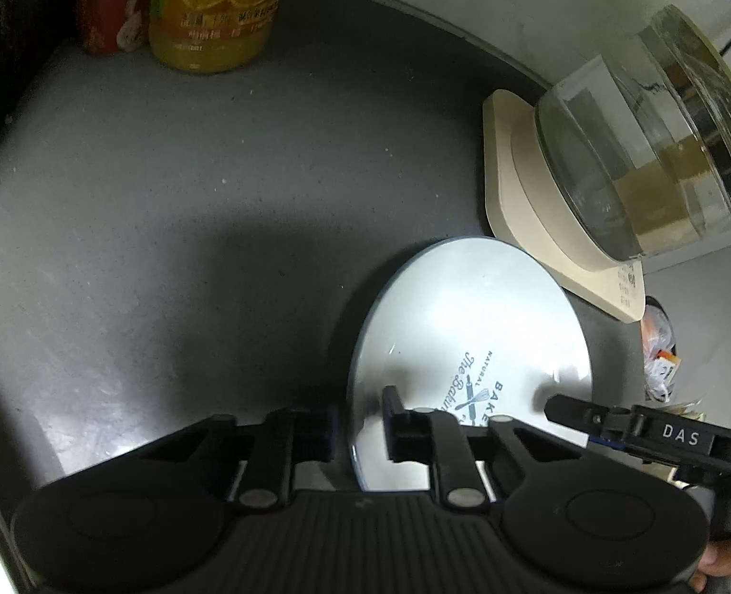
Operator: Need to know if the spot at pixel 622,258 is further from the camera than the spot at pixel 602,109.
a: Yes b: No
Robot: a
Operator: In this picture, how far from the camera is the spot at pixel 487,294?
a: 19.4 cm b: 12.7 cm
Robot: a
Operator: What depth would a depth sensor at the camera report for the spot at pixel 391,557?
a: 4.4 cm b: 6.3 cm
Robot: a
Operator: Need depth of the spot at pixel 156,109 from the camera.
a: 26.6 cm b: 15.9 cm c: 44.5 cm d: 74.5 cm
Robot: b
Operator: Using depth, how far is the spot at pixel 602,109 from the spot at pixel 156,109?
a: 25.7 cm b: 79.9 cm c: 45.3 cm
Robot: a
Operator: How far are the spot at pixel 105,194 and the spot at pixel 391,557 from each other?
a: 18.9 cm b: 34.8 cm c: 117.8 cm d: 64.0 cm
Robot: a
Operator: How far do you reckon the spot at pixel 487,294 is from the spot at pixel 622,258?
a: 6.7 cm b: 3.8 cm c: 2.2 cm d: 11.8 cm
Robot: d
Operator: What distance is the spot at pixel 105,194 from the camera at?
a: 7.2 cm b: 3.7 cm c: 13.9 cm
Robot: c
